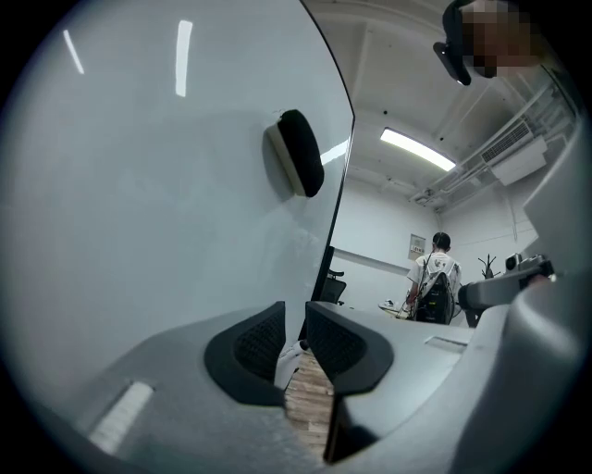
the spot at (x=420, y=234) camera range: 2.58 m.
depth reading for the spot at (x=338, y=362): 0.06 m.
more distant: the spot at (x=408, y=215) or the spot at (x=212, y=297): The spot at (x=408, y=215).
